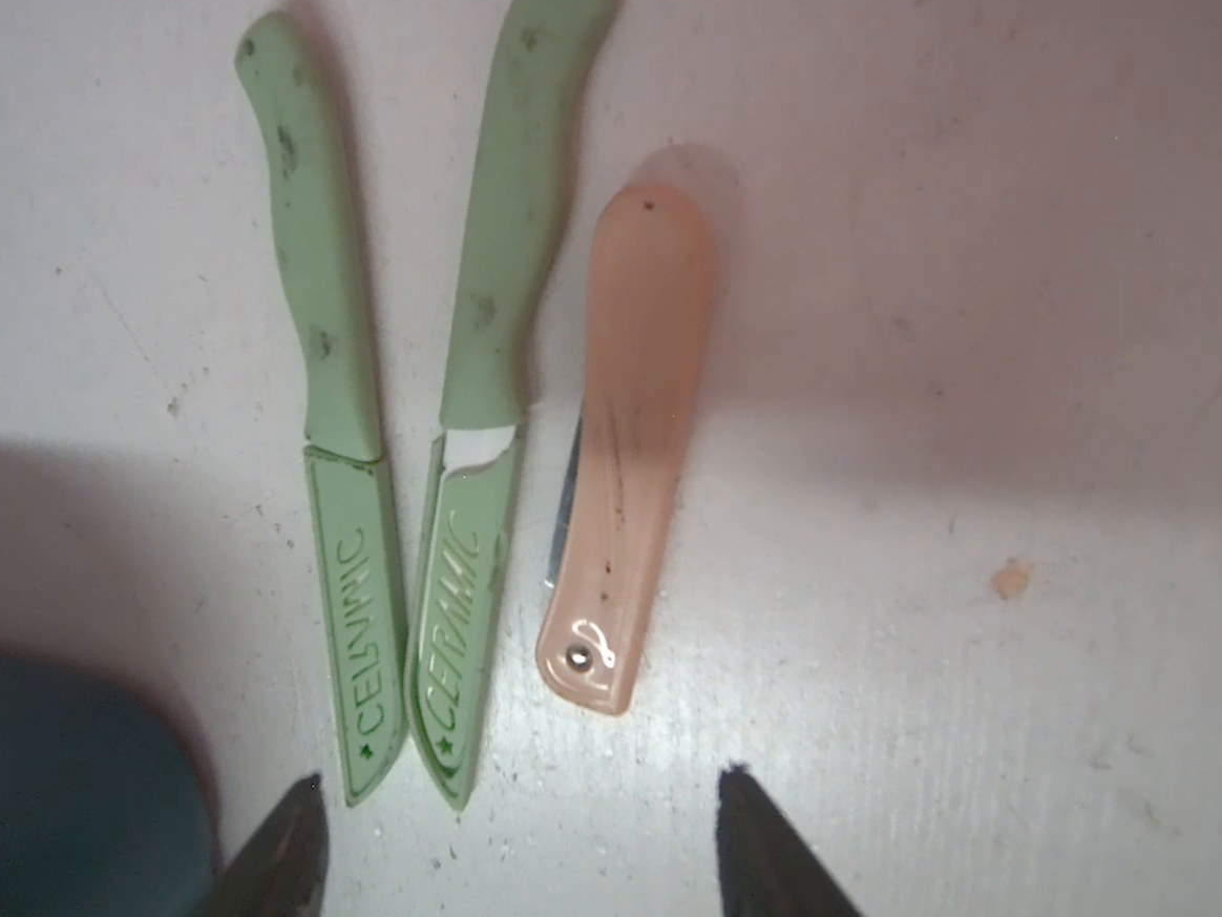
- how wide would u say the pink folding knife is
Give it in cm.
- 2.2 centimeters
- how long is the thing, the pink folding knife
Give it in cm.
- 10.3 centimeters
